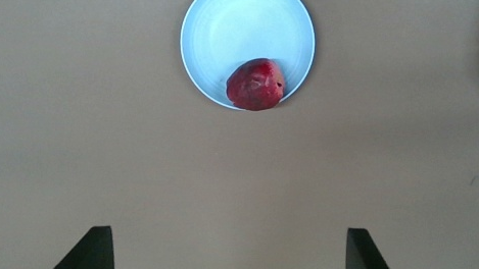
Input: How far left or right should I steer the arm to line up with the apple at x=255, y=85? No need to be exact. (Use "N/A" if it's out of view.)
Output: From here, 11mm to the right.
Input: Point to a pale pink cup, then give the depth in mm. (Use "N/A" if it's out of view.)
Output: N/A
